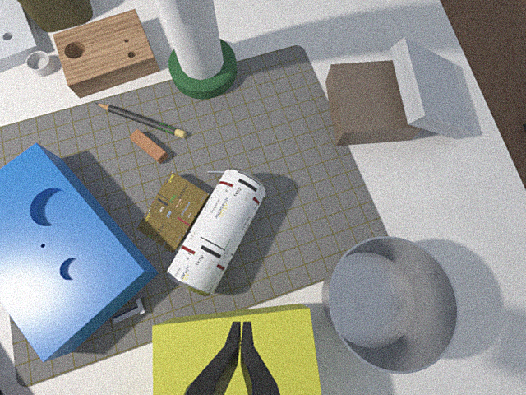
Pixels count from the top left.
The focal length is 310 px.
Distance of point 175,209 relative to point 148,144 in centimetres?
9cm.

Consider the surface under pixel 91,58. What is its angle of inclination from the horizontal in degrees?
0°.

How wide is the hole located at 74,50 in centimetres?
3cm.

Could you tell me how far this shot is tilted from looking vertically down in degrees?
16°.

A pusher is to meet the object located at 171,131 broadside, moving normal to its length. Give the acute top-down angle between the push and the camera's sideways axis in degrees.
71°.

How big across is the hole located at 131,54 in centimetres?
1cm.

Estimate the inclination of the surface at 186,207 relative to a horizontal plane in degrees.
14°.

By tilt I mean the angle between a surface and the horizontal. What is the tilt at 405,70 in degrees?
60°.

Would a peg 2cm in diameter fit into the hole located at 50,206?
Yep.

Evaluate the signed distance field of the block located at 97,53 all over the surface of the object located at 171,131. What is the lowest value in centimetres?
2cm.

